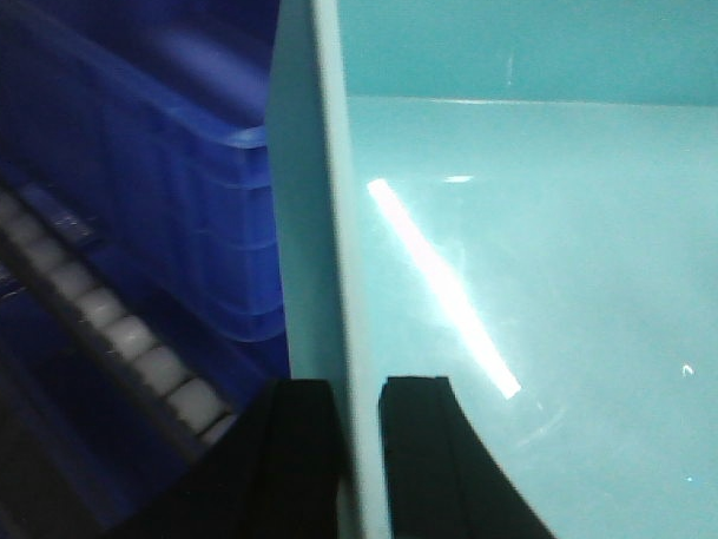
- lens-to-blue bin at (548, 228) distance: 23 cm
- depth at the surface at (448, 280): 21 cm
- estimated 3D distance, the blue bin at (548, 228) to the surface at (145, 321): 33 cm
- the surface at (420, 370) z-depth: 19 cm
- estimated depth of the surface at (145, 321): 45 cm
- the surface at (448, 280) to the surface at (123, 301) straight line: 33 cm
- depth at the surface at (699, 421): 22 cm
- the surface at (645, 419) observed depth: 21 cm
